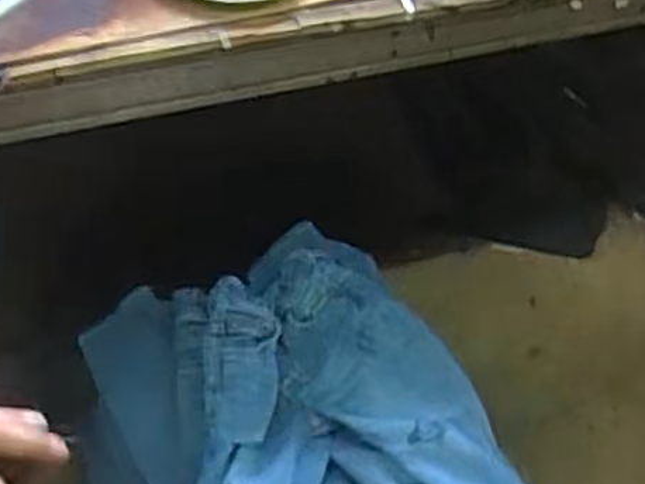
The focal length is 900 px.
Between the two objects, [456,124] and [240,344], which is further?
[456,124]

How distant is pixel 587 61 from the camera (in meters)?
1.707

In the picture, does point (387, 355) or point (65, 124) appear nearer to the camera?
point (65, 124)

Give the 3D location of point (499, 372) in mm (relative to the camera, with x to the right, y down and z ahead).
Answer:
(297, 217, 1576)

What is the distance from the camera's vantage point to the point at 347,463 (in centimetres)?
97.7

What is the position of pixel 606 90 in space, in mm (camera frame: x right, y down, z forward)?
(545, -293, 1748)

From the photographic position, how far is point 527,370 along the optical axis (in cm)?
158.2

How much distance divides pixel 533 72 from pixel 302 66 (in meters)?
0.847

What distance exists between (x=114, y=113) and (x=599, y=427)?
1.036 m

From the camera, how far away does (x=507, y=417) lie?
1.543 metres

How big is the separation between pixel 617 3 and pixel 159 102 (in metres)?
0.532

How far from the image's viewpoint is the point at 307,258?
1094 mm

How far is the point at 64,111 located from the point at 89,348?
38.3 centimetres

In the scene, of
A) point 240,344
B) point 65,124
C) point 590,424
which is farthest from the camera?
point 590,424

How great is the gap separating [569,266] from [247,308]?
90.8 centimetres

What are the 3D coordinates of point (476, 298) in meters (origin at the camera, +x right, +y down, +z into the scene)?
(0.272, 0.098, 1.637)

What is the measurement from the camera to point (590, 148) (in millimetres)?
1757

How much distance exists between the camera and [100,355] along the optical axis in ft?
3.637

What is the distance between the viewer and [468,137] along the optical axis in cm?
161.5

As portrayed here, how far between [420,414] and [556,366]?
26.40 inches

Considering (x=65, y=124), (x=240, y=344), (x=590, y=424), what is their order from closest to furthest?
1. (x=65, y=124)
2. (x=240, y=344)
3. (x=590, y=424)

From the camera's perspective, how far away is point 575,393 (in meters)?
1.571

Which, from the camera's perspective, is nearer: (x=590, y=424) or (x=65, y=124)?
(x=65, y=124)
